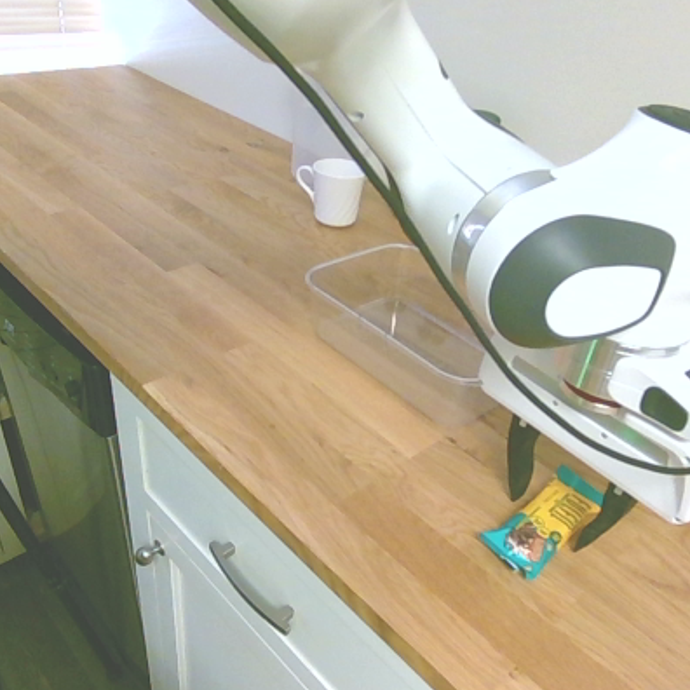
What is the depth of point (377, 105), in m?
0.389
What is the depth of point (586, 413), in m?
0.503
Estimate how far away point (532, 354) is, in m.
0.522
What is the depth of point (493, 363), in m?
0.559
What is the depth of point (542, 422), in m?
0.538
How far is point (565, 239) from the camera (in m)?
0.349
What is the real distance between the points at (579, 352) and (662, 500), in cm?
12.2
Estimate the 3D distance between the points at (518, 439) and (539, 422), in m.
0.041
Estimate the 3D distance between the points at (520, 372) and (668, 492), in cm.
13.8
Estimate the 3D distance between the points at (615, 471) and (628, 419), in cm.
5.5
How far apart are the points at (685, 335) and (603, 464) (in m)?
0.119
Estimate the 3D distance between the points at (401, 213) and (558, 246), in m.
0.142
